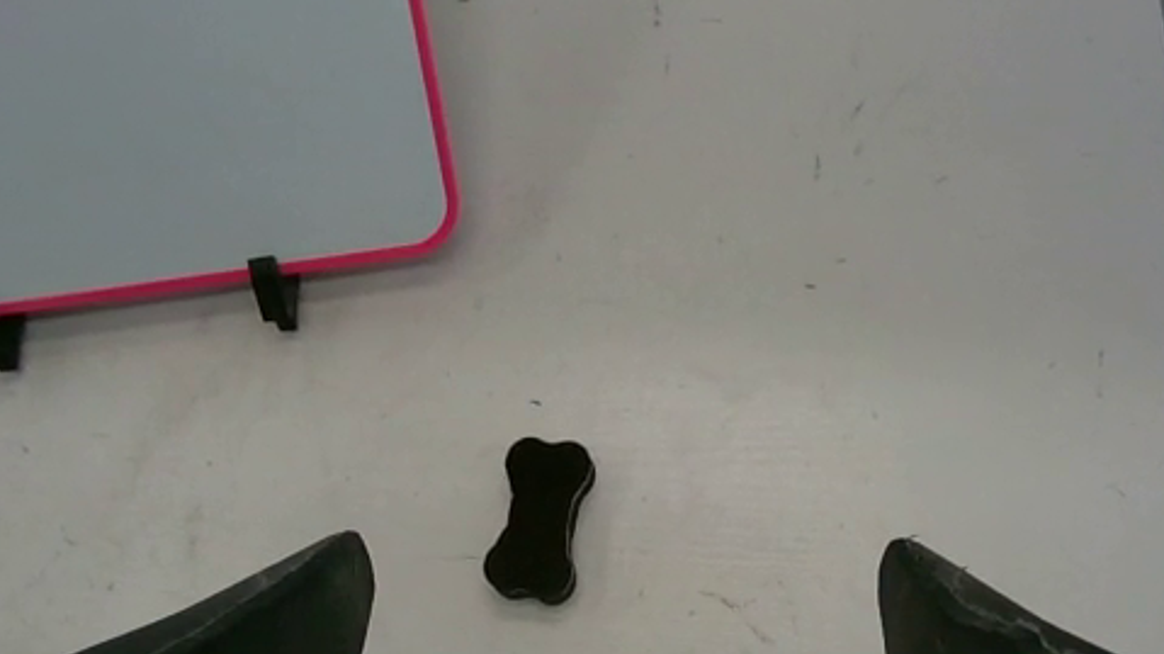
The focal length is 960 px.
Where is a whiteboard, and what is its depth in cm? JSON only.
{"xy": [161, 71], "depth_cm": 43.2}
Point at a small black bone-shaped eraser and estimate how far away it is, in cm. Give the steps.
Position in the image: (528, 560)
Edge pixels: (526, 595), (554, 442)
Size in the image = sqrt((554 - 526)^2 + (595 - 442)^2) = 156 px
Actual size: about 7.0 cm
Depth = focal length * actual size / size in the image = 960 * 7.0 / 156 = 43.1 cm
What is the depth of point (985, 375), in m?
0.45
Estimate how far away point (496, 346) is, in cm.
47.1
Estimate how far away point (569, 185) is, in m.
0.50
